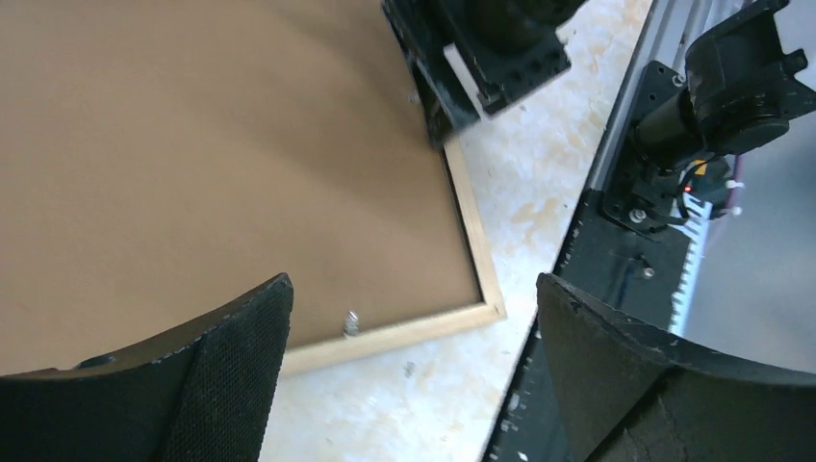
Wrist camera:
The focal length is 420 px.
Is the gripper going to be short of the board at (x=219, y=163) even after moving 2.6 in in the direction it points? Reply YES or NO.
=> YES
